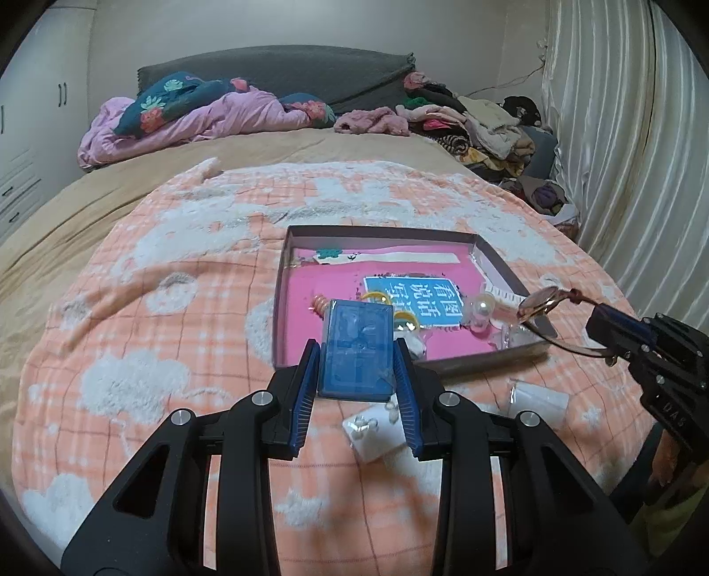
Of the two, the point at (192, 268) and the point at (321, 57), the farther is the point at (321, 57).
Seen from the camera, the point at (331, 470) lies at a depth of 0.172 m.
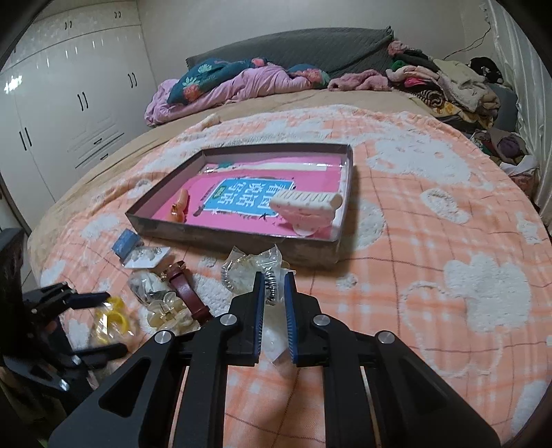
Of the two, the point at (438, 322) and the point at (158, 223), the farther is the point at (158, 223).
Seen from the camera, the point at (106, 306) lies at a depth of 0.158 m.
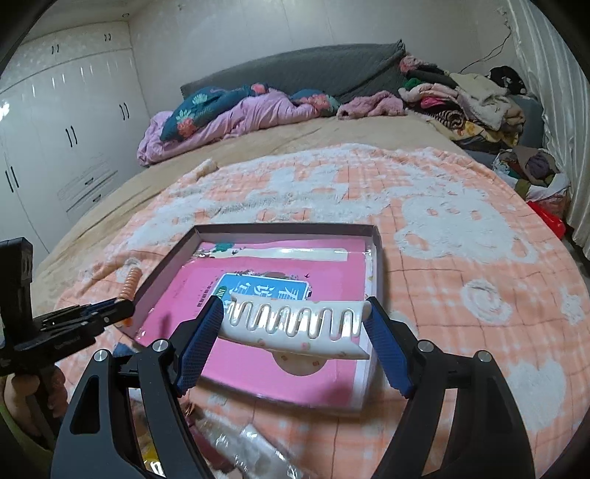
Of the two, the point at (142, 93) and the point at (323, 238), the farther is the point at (142, 93).
Seen from the camera, the point at (217, 109) lies at a depth of 1.276 m.
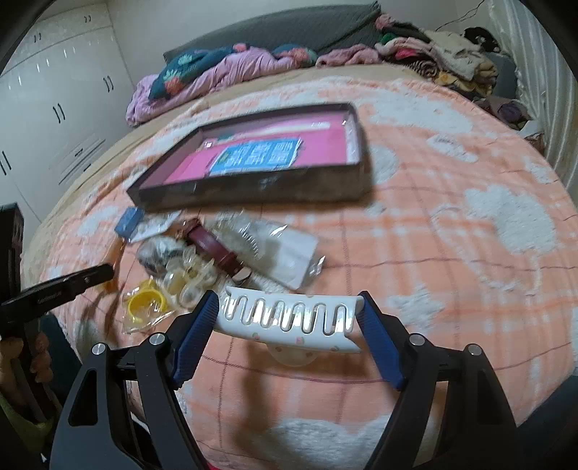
Of the two, the point at (287, 108) and the point at (164, 116), the farther is the point at (164, 116).
Seen from the camera, the point at (285, 178) lies at a depth of 0.190 m.
